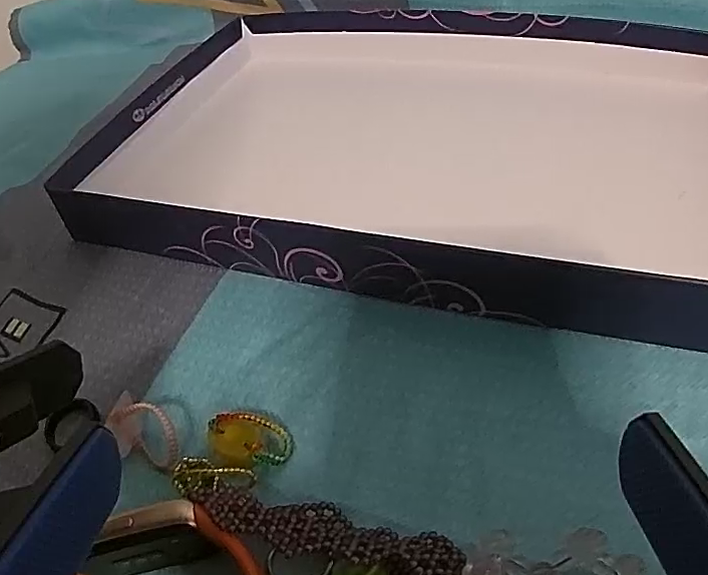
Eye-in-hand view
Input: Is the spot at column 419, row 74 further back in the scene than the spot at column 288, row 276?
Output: yes
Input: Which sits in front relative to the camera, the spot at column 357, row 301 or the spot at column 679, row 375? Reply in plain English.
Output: Between the spot at column 357, row 301 and the spot at column 679, row 375, the lens is nearest to the spot at column 679, row 375.
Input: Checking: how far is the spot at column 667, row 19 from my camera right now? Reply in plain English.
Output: The estimated depth of the spot at column 667, row 19 from the camera is 31.3 centimetres.
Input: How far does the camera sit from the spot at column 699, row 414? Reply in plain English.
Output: The depth of the spot at column 699, row 414 is 16.0 centimetres.
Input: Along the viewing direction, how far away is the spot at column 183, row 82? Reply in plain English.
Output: The spot at column 183, row 82 lies at roughly 33.1 centimetres from the camera.
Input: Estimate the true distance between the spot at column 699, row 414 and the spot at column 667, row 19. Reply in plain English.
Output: Straight-line distance, the spot at column 699, row 414 to the spot at column 667, row 19: 26.7 centimetres.
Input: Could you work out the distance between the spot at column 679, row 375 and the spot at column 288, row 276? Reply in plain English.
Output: The Euclidean distance from the spot at column 679, row 375 to the spot at column 288, row 276 measures 14.2 centimetres.
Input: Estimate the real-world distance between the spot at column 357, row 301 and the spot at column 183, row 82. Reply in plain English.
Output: The spot at column 183, row 82 lies at a distance from the spot at column 357, row 301 of about 19.3 centimetres.
